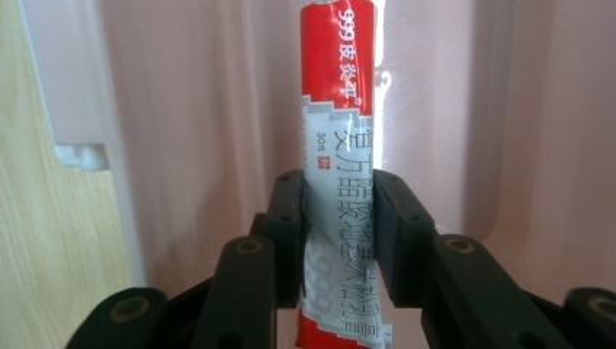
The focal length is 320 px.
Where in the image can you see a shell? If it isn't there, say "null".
null
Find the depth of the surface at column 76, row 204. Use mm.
184 millimeters
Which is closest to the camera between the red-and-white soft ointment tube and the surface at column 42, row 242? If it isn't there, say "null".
the red-and-white soft ointment tube
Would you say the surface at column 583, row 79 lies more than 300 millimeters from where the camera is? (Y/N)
N
